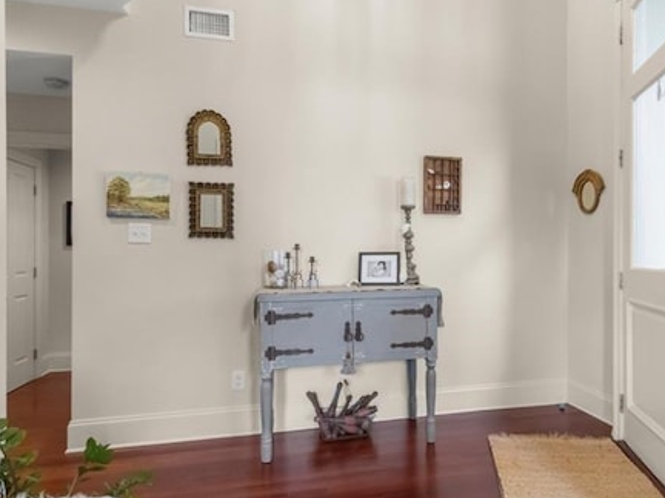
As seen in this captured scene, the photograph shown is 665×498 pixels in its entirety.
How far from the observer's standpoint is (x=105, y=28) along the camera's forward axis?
2790 mm

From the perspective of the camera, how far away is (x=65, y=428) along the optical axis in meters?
3.10

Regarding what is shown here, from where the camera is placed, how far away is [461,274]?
310 centimetres

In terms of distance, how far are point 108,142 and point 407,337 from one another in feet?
6.75

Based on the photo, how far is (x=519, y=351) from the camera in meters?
3.15

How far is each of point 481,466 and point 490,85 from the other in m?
2.51

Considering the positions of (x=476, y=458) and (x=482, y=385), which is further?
(x=482, y=385)

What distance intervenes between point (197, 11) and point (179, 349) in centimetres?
203

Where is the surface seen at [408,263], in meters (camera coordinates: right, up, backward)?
(0.51, -0.10, -2.91)

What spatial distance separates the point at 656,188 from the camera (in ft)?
7.15

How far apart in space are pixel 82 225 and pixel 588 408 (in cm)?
341

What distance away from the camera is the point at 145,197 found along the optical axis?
9.17 ft

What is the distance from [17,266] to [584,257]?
4.60 meters

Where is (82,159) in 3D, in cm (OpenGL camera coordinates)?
(-139, 50, -277)

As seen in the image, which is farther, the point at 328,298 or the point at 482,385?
the point at 482,385

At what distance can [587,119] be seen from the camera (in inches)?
117

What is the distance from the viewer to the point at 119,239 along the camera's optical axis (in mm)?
2795

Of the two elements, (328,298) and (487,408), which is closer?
(328,298)

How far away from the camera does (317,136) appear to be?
2.97 meters

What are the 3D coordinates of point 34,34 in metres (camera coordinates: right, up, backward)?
(-1.61, 1.18, -2.75)

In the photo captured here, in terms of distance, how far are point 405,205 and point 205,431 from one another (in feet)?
6.13
